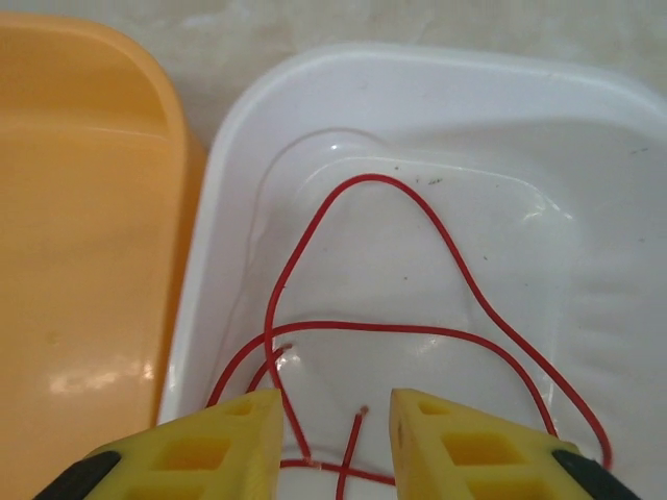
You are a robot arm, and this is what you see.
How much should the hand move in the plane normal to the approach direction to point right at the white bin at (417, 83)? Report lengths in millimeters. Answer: 29 millimeters right, 64 millimeters up
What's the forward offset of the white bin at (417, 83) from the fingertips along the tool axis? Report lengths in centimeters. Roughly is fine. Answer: 9 centimeters
